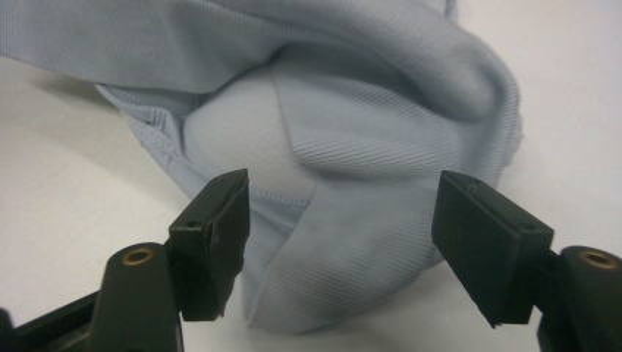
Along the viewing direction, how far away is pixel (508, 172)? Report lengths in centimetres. About 17.5 centimetres
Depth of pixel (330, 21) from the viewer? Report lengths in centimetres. About 10.6 centimetres
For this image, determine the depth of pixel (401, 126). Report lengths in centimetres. About 13.4 centimetres
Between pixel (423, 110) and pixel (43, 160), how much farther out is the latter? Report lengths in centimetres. About 4.8 centimetres
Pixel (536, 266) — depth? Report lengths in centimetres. About 6.6 centimetres
